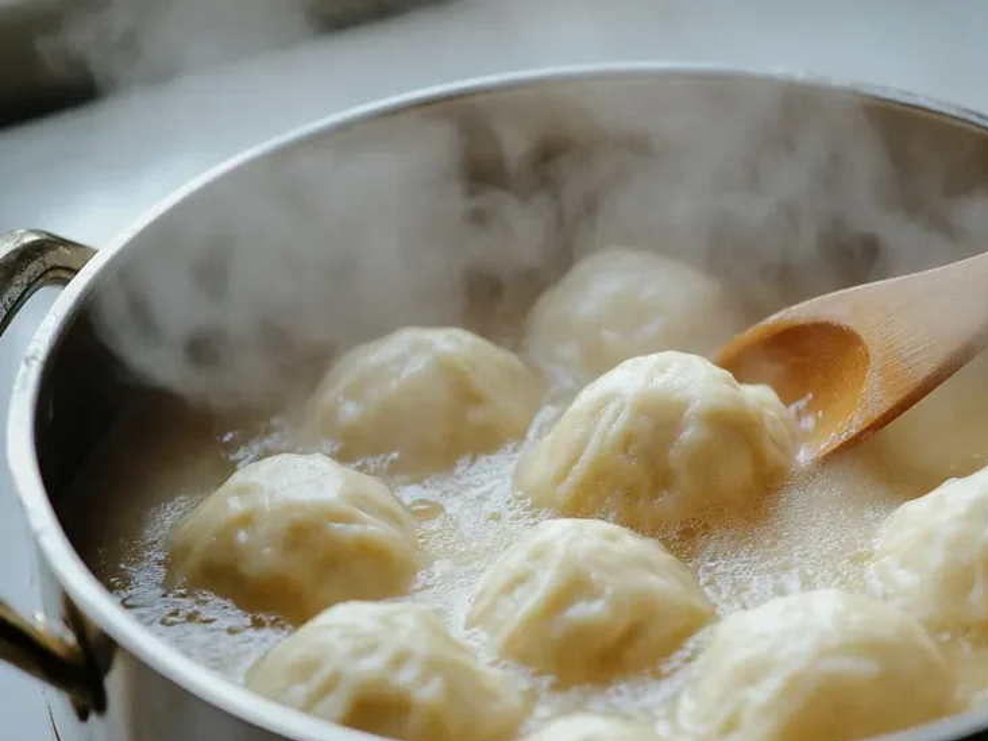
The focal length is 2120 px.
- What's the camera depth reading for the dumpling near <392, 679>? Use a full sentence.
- From the viewpoint of this photo, the dumpling near <392, 679> is 0.398 m away.
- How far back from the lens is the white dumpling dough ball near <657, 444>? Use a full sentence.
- From the viewpoint of this photo, the white dumpling dough ball near <657, 444> is 0.467 m away.
